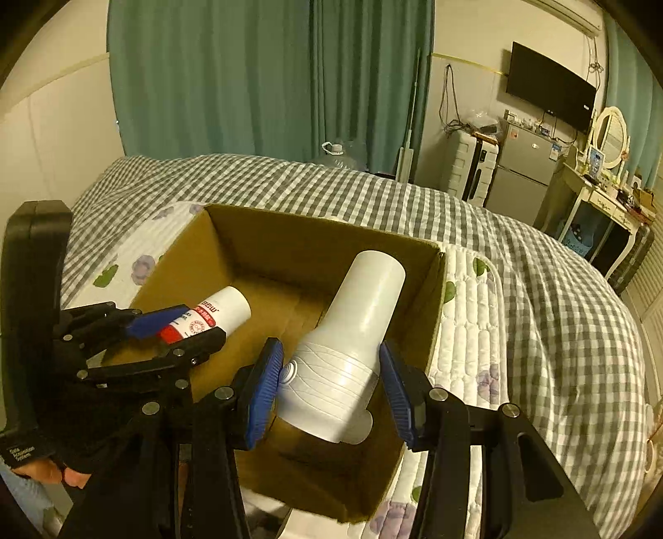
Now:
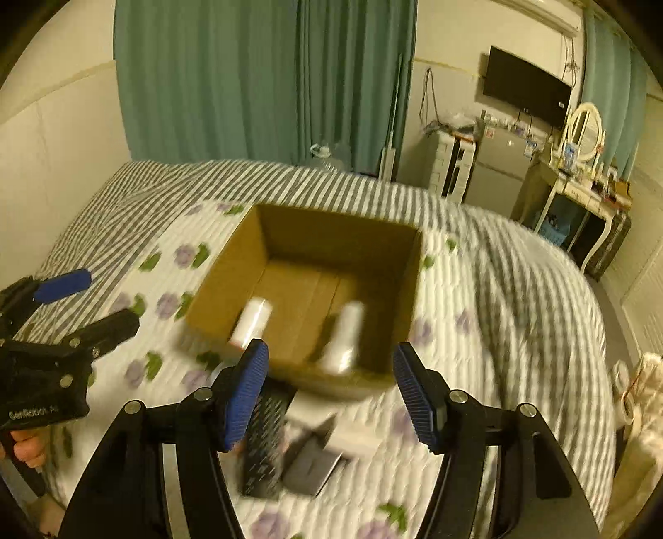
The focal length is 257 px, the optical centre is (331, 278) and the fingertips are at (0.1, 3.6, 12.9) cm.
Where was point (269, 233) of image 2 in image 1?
[230, 244]
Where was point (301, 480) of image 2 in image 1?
out of view
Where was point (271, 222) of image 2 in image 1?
[230, 228]
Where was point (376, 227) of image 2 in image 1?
[379, 239]
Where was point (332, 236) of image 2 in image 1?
[315, 250]
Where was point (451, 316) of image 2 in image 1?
[475, 371]
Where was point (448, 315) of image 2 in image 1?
[471, 369]
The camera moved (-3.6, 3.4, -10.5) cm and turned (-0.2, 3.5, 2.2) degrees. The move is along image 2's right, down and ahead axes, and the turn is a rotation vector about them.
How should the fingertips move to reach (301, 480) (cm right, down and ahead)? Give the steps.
Same point in image 1: out of view, so can't triangulate
Depth by eye ≈ 19.2 cm
Right of the camera ≈ -2.9 cm
Down from the camera ≈ 19.8 cm
From the fingertips = (right, down, depth) − fingertips = (-2.9, 19.8, 19.2) − (0.1, 3.6, 12.9) = (-3.0, 16.2, 6.3) cm
Would closing now pinch that exact spot? no
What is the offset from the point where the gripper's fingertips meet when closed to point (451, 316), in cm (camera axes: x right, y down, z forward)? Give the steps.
Same point in image 1: (475, 371)
Lens distortion: too large to triangulate
Depth by eye ≈ 32.0 cm
Right of the camera ≈ 16.4 cm
Down from the camera ≈ 5.1 cm
From the fingertips = (right, down, depth) − fingertips = (16.4, 5.1, 32.0) − (0.1, 3.6, 12.9) = (16.3, 1.5, 19.1) cm
Would closing now pinch that exact spot? no
